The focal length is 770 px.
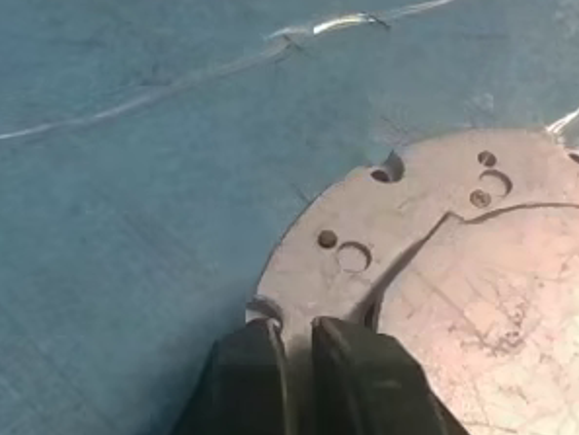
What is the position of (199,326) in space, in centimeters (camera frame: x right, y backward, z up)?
(-1.7, -14.1, -2.0)

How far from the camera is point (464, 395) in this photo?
10.6 centimetres

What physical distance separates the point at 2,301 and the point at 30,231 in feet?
0.055

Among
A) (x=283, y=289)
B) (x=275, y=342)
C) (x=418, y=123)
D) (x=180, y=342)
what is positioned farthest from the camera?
(x=418, y=123)

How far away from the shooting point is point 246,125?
0.604 ft

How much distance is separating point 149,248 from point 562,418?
0.261 feet

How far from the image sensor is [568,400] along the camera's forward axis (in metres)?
0.110

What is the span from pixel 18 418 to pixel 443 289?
68mm

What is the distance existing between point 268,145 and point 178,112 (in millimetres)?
22

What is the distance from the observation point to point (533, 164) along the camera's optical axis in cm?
13.9

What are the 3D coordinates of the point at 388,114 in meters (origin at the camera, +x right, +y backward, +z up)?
(0.026, -0.209, 0.026)

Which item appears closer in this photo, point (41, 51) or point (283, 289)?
point (283, 289)

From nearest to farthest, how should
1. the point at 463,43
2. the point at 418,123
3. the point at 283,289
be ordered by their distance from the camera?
the point at 283,289 → the point at 418,123 → the point at 463,43

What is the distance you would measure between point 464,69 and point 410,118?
0.037 meters

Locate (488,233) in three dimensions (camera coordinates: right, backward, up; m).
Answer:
(0.031, -0.124, -0.003)

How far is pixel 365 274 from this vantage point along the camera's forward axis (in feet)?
0.385

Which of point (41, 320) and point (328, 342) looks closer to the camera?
point (328, 342)

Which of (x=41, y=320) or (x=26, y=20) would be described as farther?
(x=26, y=20)

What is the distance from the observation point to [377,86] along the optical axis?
0.215m

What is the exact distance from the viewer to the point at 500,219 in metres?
0.126

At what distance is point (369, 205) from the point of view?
12.5cm

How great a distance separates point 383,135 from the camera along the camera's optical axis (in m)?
0.202

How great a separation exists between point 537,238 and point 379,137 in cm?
8.0
